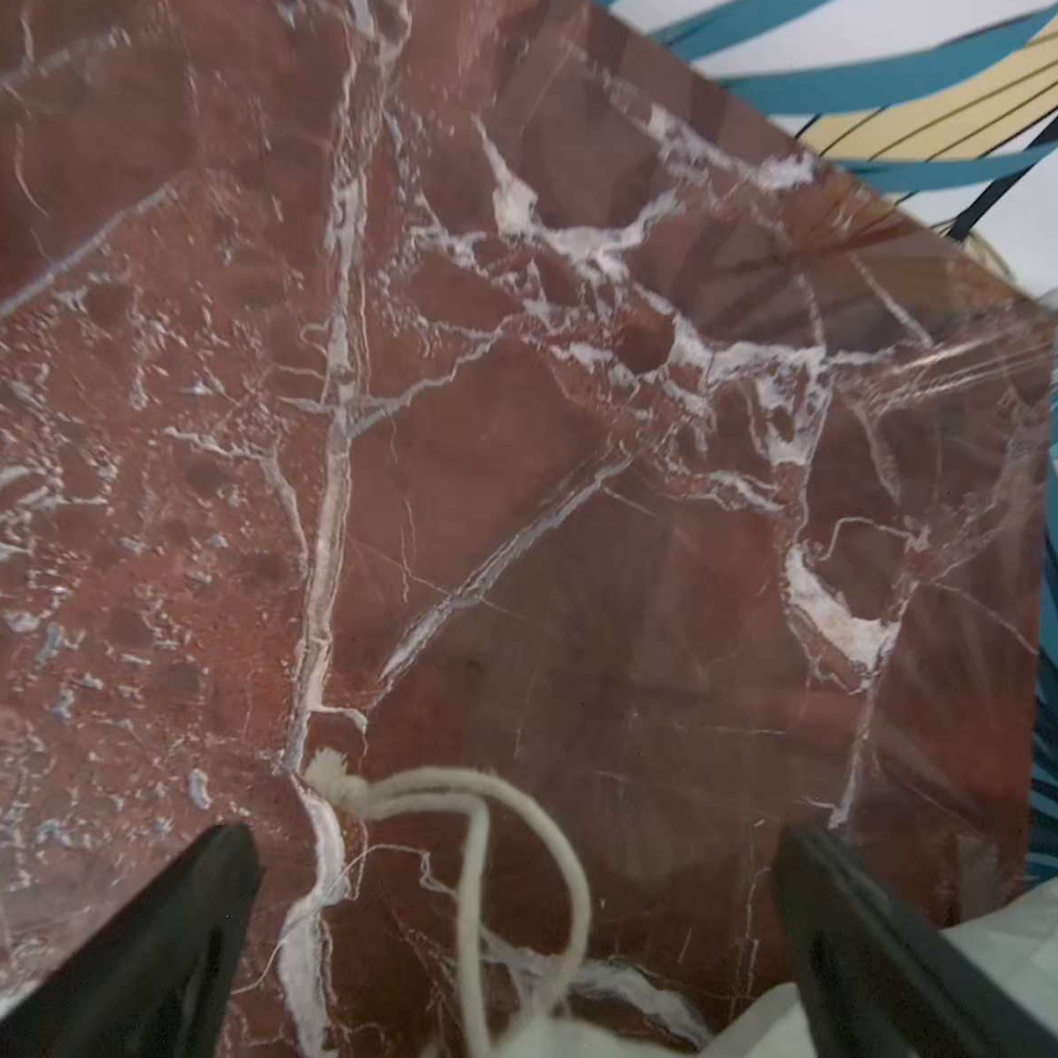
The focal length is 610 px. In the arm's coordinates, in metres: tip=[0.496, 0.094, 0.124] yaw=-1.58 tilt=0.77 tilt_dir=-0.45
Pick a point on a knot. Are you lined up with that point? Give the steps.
Knot: at (333, 779)
Going straight down, the gripper lands at: (393, 756)
Offset right in the image ≈ -0.018 m
Offset up in the image ≈ -0.006 m
Image right, in the arm's axes = (cos(yaw), sin(yaw)) = (cos(-1.58), sin(-1.58)) = (-0.009, -1.000)
Image up, in the arm's axes = (-sin(yaw), cos(yaw)) = (1.000, -0.009)
Move = offset right · image right + offset up · image up = -0.018 · (-0.009, -1.000) + (-0.006) · (1.000, -0.009) = (-0.006, 0.018) m
Target = tip + move = (0.496, 0.094) + (-0.006, 0.018) = (0.490, 0.112) m
Distance to move = √((-0.006)² + 0.018²) = 0.019 m
Lined up (within 0.02 m)? 0.019 < 0.02, so yes
